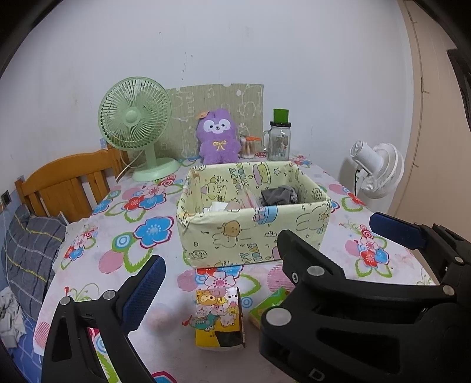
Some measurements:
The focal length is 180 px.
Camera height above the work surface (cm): 21.1
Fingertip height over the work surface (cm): 11.1
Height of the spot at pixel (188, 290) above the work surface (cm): 0.0
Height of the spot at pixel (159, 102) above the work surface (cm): 23.0
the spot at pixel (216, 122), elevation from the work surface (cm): 13.8
